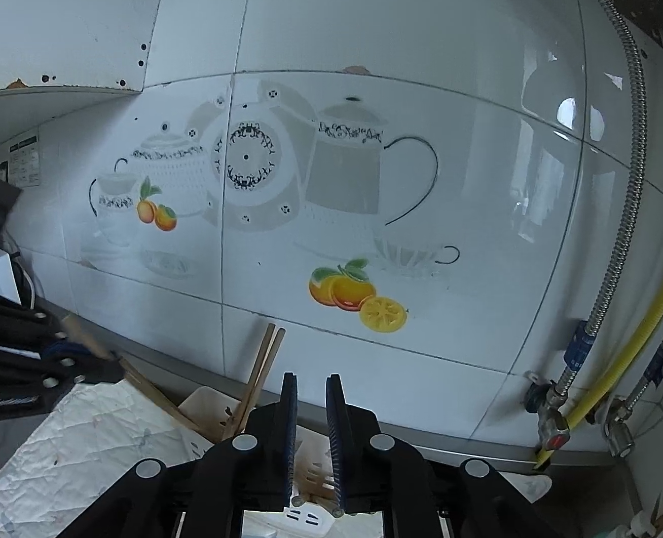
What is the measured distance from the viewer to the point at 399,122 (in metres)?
0.239

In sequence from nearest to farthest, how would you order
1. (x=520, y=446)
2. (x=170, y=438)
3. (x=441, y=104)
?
(x=441, y=104), (x=520, y=446), (x=170, y=438)

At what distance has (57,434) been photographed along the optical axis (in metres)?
0.290

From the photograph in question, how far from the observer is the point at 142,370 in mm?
380

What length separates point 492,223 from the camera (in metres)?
0.247

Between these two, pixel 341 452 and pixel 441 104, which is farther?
pixel 441 104

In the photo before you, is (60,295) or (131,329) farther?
(60,295)

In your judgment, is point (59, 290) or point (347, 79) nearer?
point (347, 79)

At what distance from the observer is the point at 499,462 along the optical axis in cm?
29.8

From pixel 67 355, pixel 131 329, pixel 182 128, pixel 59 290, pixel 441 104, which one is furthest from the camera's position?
pixel 59 290

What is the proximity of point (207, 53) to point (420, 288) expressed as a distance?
1.038ft

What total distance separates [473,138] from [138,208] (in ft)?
1.185

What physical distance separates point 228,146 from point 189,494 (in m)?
0.288

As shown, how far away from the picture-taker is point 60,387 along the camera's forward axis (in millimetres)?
108

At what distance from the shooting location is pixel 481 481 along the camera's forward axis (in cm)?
5.8

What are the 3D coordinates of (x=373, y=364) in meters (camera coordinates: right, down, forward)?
(0.046, 0.100, 0.318)

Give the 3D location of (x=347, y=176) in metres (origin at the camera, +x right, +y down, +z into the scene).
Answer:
(0.015, -0.081, 0.264)

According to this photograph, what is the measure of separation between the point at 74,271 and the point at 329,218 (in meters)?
0.437

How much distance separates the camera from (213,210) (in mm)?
300

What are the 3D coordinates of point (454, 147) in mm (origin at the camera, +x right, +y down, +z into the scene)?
(104, -104, 235)

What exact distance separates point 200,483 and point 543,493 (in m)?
0.485

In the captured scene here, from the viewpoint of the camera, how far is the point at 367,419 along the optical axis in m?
0.092

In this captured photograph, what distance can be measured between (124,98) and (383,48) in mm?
296
